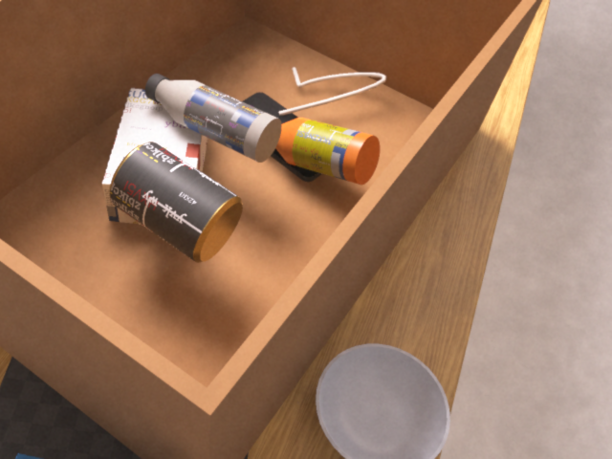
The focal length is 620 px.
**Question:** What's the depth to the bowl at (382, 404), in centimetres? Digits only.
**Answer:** 59.9

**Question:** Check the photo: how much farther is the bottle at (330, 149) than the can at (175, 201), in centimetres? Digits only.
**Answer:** 13.7

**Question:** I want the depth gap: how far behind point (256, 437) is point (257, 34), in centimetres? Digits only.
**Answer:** 36.7

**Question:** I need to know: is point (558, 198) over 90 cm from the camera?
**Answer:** yes

